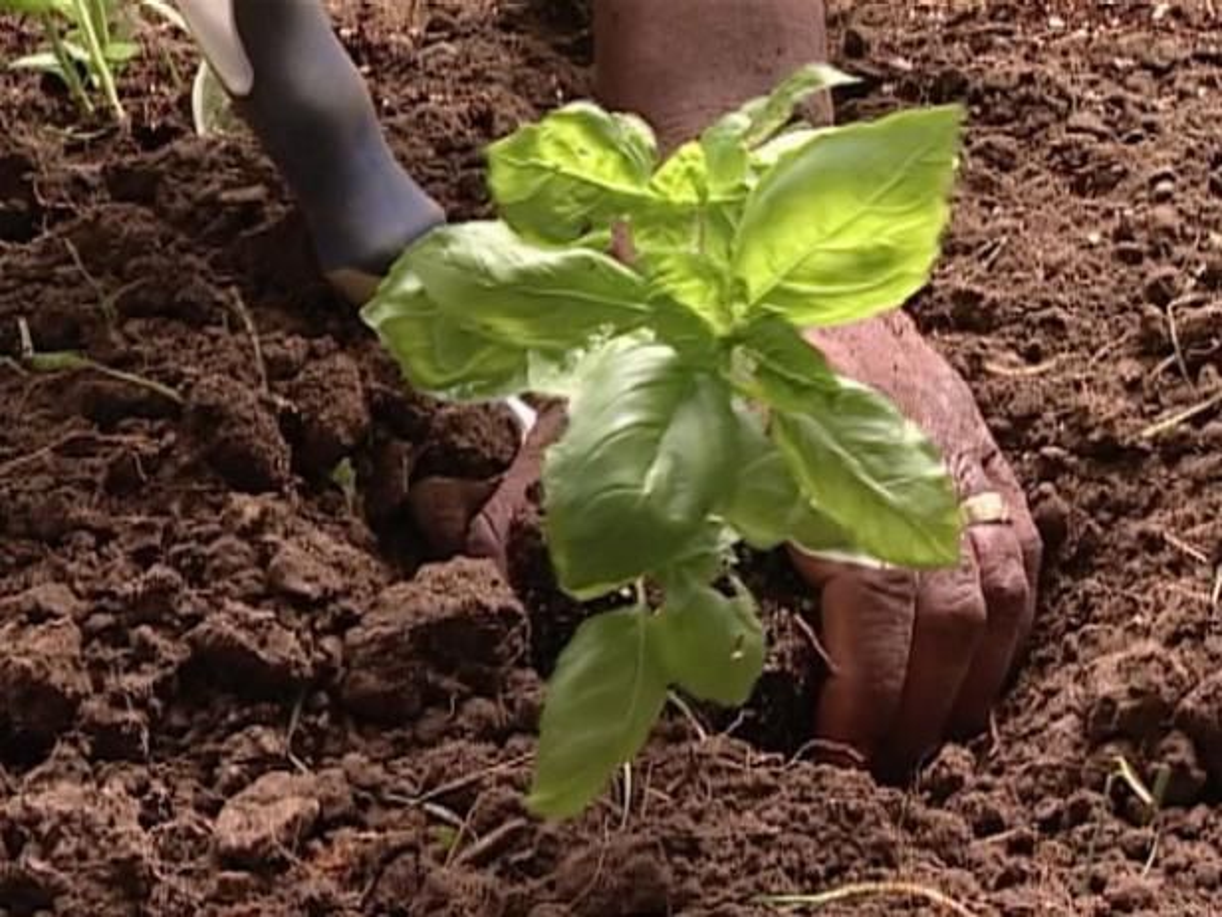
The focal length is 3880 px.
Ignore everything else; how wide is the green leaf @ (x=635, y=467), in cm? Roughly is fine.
Around 4 cm across.
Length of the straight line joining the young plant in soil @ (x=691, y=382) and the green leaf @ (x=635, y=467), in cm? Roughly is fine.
Around 4 cm.
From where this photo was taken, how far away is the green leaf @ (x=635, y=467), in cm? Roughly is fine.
Close to 103 cm.
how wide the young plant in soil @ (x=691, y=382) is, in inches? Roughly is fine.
It's about 6 in across.
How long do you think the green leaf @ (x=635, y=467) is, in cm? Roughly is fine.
Estimated 7 cm.
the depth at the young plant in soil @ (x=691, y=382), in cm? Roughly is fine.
Depth: 106 cm.
